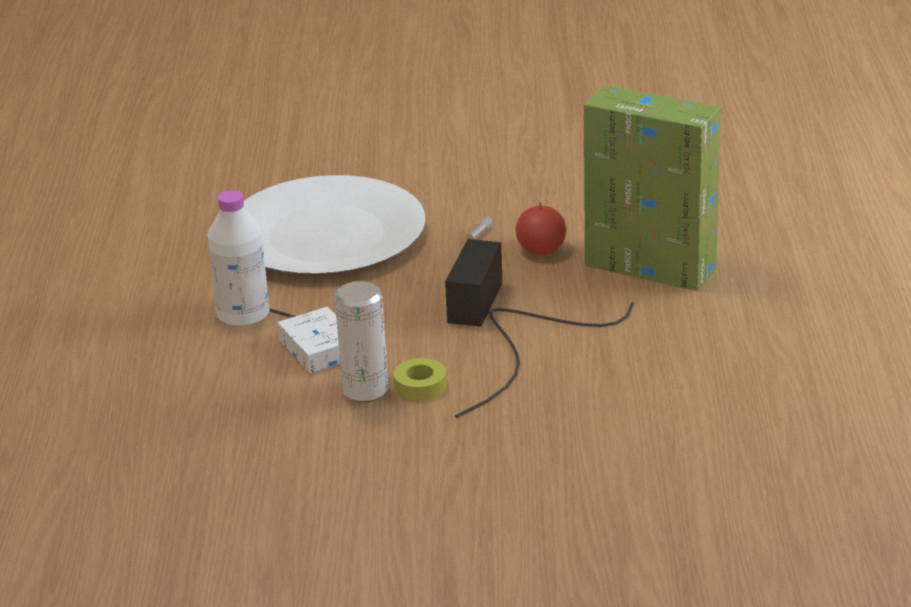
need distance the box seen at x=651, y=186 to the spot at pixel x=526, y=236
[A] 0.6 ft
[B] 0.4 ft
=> A
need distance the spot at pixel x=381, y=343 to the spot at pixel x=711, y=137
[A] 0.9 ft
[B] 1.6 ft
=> B
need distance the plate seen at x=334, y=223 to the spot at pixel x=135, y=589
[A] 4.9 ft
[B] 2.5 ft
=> B
